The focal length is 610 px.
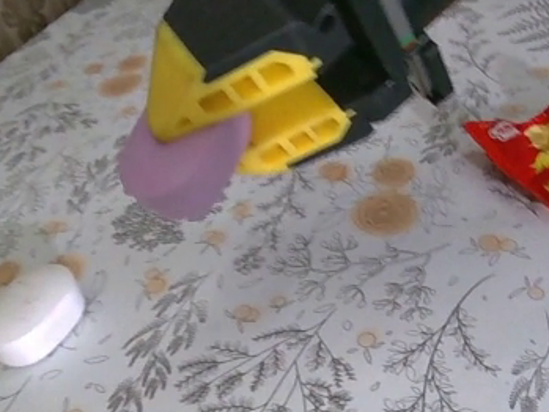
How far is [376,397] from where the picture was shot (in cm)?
27.2

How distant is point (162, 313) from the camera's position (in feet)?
1.111

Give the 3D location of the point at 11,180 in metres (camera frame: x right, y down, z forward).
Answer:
(-0.199, -0.019, 0.477)

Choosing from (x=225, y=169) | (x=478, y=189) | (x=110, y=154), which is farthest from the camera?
(x=110, y=154)

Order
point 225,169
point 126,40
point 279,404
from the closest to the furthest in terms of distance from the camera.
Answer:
point 225,169
point 279,404
point 126,40

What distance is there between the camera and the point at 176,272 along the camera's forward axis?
36.2 cm

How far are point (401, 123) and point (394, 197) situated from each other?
83 mm

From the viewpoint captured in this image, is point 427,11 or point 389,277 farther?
point 389,277

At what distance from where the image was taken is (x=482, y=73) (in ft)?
1.567

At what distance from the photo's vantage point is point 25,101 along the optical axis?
0.579m

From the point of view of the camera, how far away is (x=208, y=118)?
0.731ft

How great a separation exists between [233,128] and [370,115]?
54mm

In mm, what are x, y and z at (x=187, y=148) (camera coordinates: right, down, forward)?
(-32, -21, 231)

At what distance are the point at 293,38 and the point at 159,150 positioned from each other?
0.219 feet

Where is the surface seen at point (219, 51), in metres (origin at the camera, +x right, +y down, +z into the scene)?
(-0.018, -0.049, 0.204)

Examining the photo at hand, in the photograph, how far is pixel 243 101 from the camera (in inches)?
8.60

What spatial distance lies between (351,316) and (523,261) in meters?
0.097

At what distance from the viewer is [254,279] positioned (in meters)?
0.346

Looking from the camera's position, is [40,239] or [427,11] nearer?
[427,11]

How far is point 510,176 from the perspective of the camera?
35.5cm

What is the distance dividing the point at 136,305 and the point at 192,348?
5.1cm

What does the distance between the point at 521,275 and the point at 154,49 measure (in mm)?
213

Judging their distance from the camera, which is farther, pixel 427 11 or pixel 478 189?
pixel 478 189
